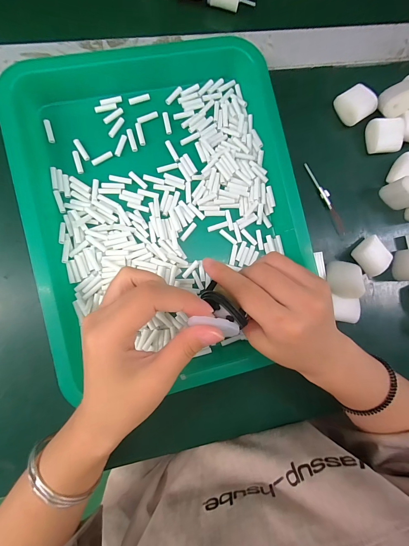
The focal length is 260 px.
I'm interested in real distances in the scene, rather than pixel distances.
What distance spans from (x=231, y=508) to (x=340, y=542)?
0.259 ft

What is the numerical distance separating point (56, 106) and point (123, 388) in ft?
0.928

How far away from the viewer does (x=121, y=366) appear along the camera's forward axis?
14.8 cm

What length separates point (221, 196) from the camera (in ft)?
0.912

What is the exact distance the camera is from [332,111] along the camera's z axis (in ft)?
1.002

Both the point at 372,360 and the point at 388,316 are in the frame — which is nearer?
the point at 372,360

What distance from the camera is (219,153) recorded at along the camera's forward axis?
277 mm

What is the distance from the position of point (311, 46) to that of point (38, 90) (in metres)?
0.311

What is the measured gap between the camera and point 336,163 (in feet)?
1.001

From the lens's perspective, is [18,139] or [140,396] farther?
[18,139]

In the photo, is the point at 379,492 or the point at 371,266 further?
the point at 371,266

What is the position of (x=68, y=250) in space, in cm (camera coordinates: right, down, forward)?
(-13.4, -2.2, 25.4)

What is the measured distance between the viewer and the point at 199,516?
21.6cm

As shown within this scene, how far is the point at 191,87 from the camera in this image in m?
0.282

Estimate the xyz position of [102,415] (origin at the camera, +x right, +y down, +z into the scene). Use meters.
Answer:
(-0.063, 0.088, 0.159)

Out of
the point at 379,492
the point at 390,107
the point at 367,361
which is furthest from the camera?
the point at 390,107

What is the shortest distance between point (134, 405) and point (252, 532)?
0.138m

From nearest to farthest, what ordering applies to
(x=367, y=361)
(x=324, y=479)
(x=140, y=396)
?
1. (x=140, y=396)
2. (x=324, y=479)
3. (x=367, y=361)

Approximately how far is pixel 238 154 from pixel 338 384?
0.242m

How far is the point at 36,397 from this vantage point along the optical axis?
0.829 ft

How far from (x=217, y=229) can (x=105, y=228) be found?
11.5 centimetres

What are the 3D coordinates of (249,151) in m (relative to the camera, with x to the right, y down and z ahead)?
(0.049, -0.133, 0.282)

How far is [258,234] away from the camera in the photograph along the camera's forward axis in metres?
0.285
